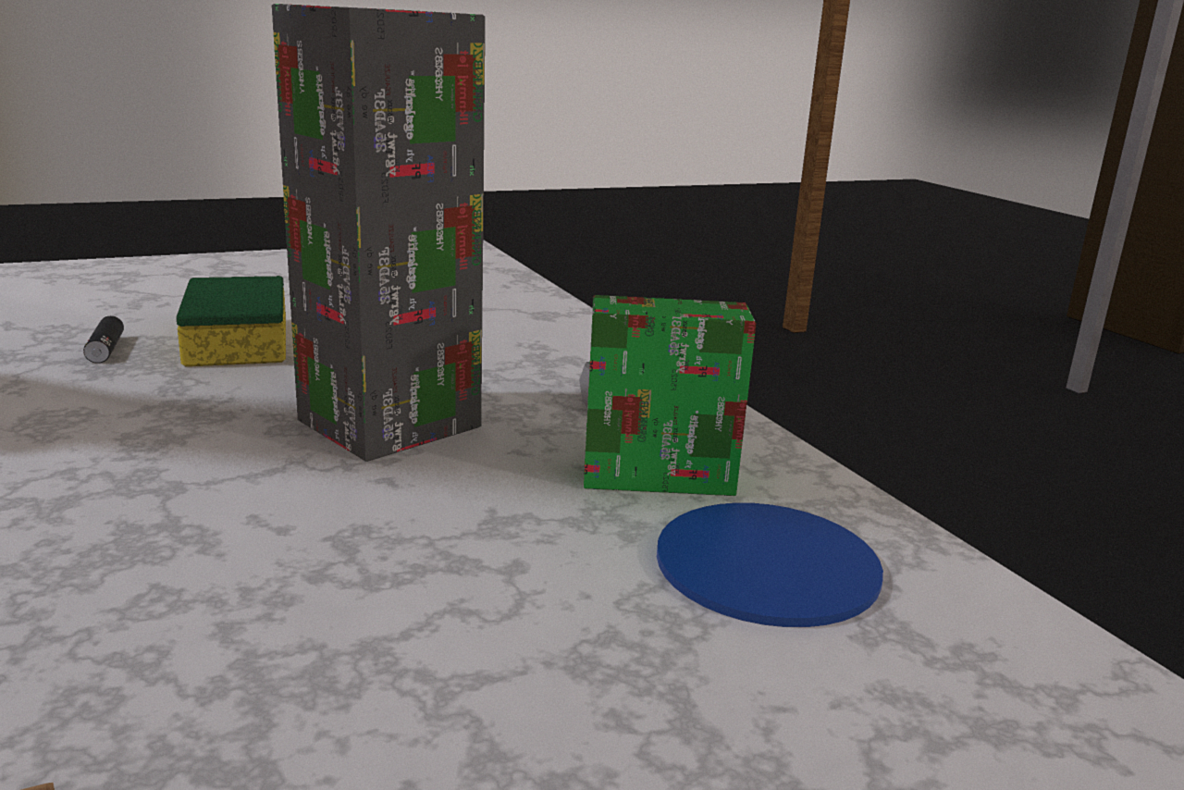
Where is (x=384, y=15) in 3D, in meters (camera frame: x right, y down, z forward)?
(-0.086, -0.157, 0.408)

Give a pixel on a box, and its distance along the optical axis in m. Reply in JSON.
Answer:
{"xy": [383, 220], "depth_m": 0.436}

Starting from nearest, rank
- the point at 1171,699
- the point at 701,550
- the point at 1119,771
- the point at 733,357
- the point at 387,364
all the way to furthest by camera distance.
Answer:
the point at 1119,771
the point at 1171,699
the point at 701,550
the point at 733,357
the point at 387,364

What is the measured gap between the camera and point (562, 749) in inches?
11.53

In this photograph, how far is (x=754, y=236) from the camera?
4251mm

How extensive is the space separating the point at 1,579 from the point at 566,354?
1.148 ft

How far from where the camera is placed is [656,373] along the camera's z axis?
43.3cm

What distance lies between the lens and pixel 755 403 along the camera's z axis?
2.38 meters

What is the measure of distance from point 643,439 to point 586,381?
0.10m

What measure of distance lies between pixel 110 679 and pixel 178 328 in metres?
0.30

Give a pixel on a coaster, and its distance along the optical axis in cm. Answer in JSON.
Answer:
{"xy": [770, 564], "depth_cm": 39.1}

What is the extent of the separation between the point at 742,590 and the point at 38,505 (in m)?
0.29

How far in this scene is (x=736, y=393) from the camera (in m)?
0.44

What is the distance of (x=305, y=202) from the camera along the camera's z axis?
455 millimetres

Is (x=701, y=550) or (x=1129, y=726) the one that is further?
(x=701, y=550)

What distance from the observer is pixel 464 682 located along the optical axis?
0.32 m

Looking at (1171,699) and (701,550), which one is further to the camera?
(701,550)

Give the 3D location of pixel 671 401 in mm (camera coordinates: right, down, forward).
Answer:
(35, 3, 438)

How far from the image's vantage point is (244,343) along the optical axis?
22.84 inches
